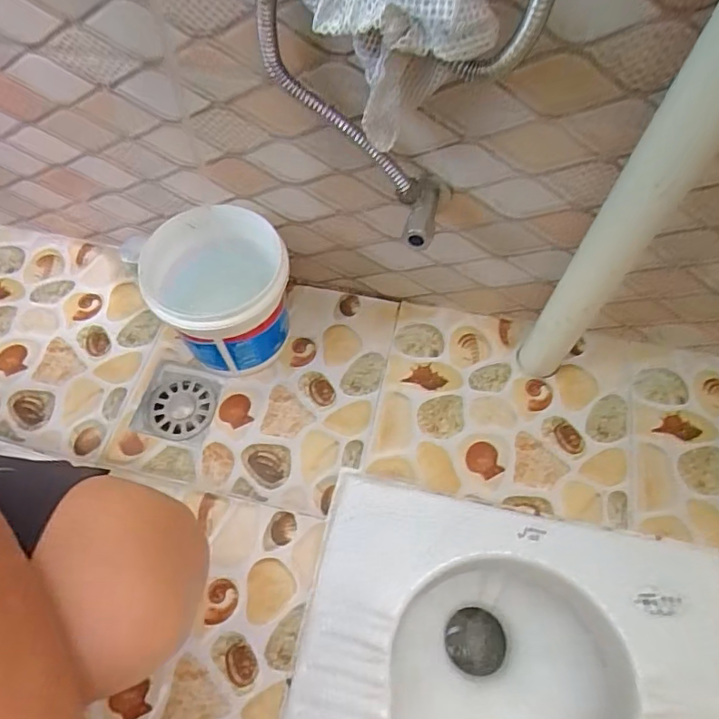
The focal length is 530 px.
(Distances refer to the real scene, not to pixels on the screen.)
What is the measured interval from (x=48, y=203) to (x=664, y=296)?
78.9cm

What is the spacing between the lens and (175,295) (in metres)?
0.69

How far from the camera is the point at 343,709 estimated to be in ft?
1.64

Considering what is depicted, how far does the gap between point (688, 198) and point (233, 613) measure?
1.938 ft

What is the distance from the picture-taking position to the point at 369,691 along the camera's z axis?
509 millimetres

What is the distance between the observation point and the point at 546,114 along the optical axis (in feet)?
1.47

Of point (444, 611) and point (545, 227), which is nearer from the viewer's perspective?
point (545, 227)

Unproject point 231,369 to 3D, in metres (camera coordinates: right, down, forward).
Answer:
(-0.157, 0.013, 0.644)

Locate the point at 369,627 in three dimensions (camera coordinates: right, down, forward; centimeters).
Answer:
(1.0, 27.0, 53.1)

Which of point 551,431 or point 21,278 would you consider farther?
point 21,278

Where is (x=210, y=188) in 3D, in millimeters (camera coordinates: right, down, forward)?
(-172, -198, 609)

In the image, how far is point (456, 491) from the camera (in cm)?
59.1

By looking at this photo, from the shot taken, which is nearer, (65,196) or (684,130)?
(684,130)

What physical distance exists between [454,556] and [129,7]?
0.59 metres

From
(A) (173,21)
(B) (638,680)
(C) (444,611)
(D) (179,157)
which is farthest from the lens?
(C) (444,611)

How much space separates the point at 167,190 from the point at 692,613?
73.6 centimetres

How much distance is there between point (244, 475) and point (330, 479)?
10.0 centimetres

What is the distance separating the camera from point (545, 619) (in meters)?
0.65

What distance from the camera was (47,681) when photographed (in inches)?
8.03

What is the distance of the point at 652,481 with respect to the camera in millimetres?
595

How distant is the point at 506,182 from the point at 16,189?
2.065 feet

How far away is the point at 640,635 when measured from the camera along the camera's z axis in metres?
0.52

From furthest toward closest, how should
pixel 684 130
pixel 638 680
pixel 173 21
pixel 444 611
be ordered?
pixel 444 611
pixel 638 680
pixel 173 21
pixel 684 130
